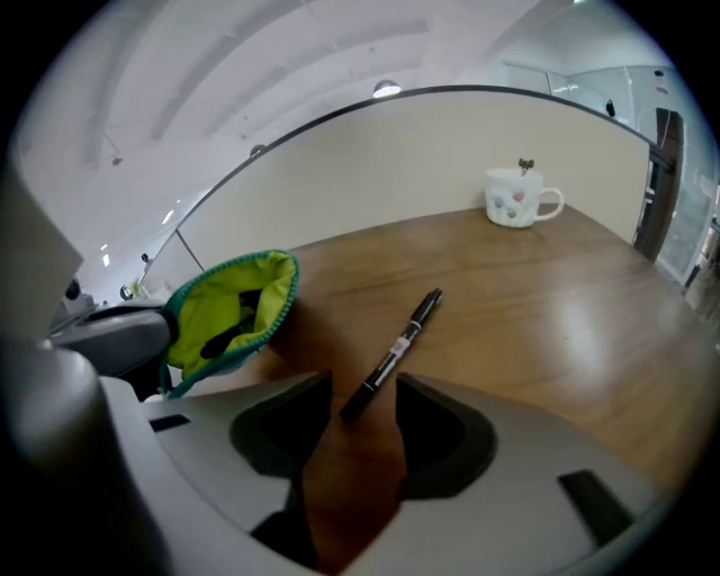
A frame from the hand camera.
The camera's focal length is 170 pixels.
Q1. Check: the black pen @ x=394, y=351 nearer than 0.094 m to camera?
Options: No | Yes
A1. No

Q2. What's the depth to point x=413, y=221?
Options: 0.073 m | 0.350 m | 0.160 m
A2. 0.350 m

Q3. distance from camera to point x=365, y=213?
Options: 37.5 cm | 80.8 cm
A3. 37.5 cm

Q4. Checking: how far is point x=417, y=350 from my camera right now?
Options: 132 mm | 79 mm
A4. 132 mm

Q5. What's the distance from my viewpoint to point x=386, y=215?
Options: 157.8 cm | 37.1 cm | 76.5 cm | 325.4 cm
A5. 37.1 cm

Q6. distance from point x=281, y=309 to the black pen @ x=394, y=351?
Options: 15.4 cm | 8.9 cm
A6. 8.9 cm

